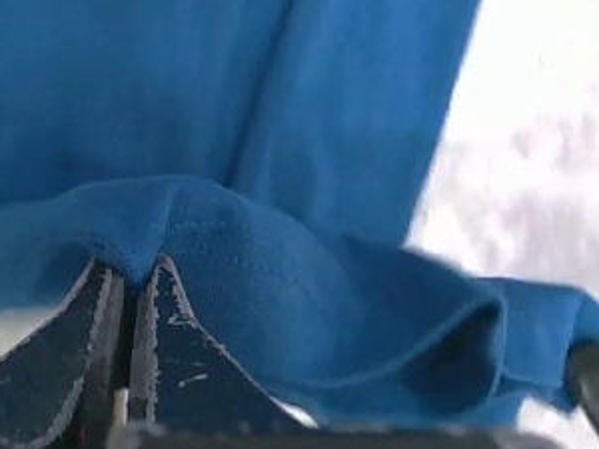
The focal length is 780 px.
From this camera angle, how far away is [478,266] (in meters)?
0.40

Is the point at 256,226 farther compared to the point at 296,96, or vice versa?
the point at 296,96

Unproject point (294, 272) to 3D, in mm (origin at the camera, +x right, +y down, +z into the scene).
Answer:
(-2, 11, 185)

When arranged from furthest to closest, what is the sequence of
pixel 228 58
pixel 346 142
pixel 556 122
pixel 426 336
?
pixel 556 122 > pixel 346 142 > pixel 228 58 > pixel 426 336

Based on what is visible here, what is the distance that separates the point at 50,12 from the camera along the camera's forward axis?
22.0 centimetres

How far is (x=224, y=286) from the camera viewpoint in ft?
0.56

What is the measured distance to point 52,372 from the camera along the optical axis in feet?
0.28

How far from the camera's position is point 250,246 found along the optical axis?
17.4 cm

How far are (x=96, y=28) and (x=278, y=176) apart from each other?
92 mm

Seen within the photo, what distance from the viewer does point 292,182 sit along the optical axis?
0.975 ft

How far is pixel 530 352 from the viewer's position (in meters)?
0.24

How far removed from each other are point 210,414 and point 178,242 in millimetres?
84

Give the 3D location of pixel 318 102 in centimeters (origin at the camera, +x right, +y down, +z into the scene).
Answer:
(0.7, -4.6, 29.5)

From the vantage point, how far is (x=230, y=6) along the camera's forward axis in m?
0.26

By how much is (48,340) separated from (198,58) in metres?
0.18

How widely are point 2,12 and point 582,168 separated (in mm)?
324

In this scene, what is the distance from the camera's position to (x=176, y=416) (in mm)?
75

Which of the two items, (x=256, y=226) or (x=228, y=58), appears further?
(x=228, y=58)

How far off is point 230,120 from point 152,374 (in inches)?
7.69

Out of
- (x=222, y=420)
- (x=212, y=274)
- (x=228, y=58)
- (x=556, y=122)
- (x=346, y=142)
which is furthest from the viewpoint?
(x=556, y=122)

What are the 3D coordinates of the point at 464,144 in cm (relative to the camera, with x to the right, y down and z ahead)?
(7.3, -3.7, 36.9)

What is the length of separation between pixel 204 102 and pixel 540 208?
223 mm

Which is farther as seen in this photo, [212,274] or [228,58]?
[228,58]
